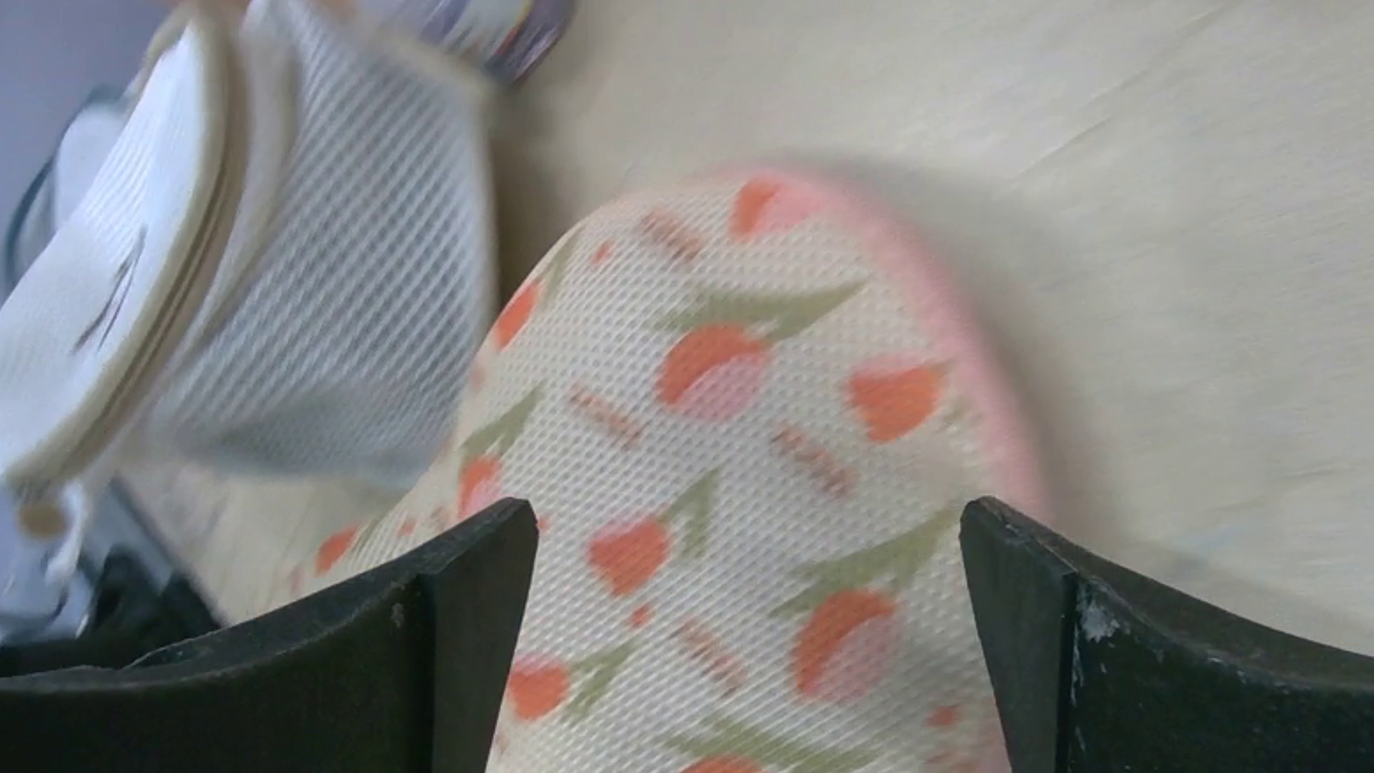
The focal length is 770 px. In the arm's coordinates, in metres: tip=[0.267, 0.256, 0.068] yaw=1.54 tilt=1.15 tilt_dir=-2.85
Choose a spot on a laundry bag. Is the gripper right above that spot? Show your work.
Laundry bag: at (237, 329)
Going straight down, the gripper lands at: (790, 516)
Offset right in the picture ≈ -0.133 m
Offset up in the picture ≈ 0.050 m
Picture right, in the arm's axes = (cos(yaw), sin(yaw)) = (cos(1.54), sin(1.54)) = (0.031, 1.000)
Picture up, in the arm's axes = (-sin(yaw), cos(yaw)) = (-1.000, 0.031)
Move = offset right · picture right + offset up · picture up = -0.133 · (0.031, 1.000) + 0.050 · (-1.000, 0.031) = (-0.054, -0.131) m
New position = tip + move = (0.267, 0.256) + (-0.054, -0.131) = (0.213, 0.125) m
Distance to move = √((-0.054)² + (-0.131)²) = 0.142 m
Lined up (within 0.02 m)? 0.142 ≥ 0.02, so no
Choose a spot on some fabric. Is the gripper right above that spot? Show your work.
Fabric: at (738, 413)
Going straight down, the gripper lands at: (790, 516)
Offset right in the picture ≈ -0.012 m
Offset up in the picture ≈ 0.024 m
Picture right, in the arm's axes = (cos(yaw), sin(yaw)) = (cos(1.54), sin(1.54)) = (0.031, 1.000)
Picture up, in the arm's axes = (-sin(yaw), cos(yaw)) = (-1.000, 0.031)
Move = offset right · picture right + offset up · picture up = -0.012 · (0.031, 1.000) + 0.024 · (-1.000, 0.031) = (-0.024, -0.011) m
New position = tip + move = (0.267, 0.256) + (-0.024, -0.011) = (0.243, 0.245) m
Distance to move = √((-0.024)² + (-0.011)²) = 0.026 m
Lined up (within 0.02 m)? 0.026 ≥ 0.02, so no
